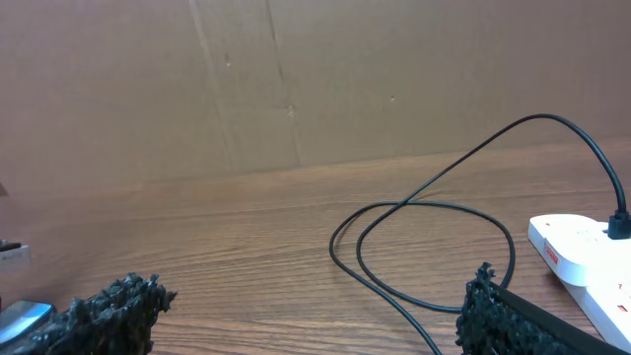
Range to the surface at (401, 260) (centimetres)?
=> I'd estimate 36cm.
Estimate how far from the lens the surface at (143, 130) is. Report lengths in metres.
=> Depth: 0.69m.
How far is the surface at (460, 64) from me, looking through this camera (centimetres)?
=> Its depth is about 53cm.
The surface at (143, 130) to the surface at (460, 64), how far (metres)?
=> It's about 0.64m.
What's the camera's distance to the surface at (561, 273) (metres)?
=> Its depth is about 0.27m.
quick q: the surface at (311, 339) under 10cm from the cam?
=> nope
